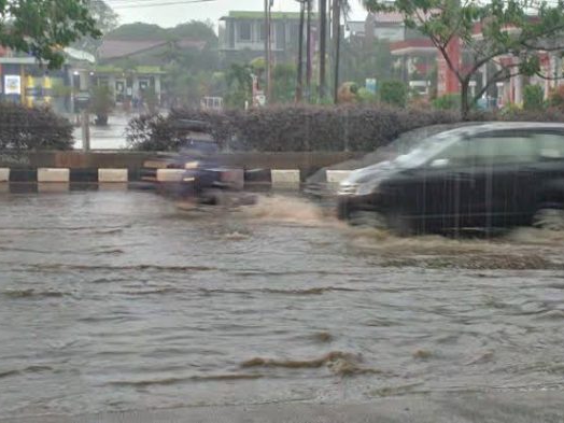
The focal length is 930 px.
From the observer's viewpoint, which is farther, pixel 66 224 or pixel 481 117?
pixel 481 117

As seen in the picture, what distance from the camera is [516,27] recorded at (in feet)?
74.7

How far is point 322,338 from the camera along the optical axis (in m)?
6.90

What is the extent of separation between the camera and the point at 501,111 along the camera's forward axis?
2317 centimetres

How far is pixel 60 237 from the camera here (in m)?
11.7

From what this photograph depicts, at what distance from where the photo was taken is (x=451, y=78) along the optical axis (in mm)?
45152

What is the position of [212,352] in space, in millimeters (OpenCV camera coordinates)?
(-486, 987, 6554)

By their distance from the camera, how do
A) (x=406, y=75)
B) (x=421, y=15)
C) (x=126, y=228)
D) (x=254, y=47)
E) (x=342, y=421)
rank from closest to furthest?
(x=342, y=421)
(x=126, y=228)
(x=421, y=15)
(x=406, y=75)
(x=254, y=47)

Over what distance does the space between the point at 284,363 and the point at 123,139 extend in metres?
20.7

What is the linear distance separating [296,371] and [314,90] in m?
42.8

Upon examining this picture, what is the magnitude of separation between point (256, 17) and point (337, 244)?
67742 mm

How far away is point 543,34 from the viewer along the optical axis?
22.1m

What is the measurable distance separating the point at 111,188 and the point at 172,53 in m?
53.6

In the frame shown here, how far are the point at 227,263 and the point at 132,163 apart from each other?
36.9ft

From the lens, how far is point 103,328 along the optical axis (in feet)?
23.4

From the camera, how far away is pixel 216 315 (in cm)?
762

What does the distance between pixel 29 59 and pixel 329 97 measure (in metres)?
19.8

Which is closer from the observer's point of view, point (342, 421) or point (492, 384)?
point (342, 421)

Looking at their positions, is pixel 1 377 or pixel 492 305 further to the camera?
pixel 492 305

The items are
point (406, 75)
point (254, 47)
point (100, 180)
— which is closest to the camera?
point (100, 180)

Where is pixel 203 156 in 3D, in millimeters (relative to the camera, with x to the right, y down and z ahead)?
(-1193, -840, 14325)

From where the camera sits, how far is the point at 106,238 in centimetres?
1168

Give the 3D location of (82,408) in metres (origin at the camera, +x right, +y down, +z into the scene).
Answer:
(-1.12, 1.10, 5.26)
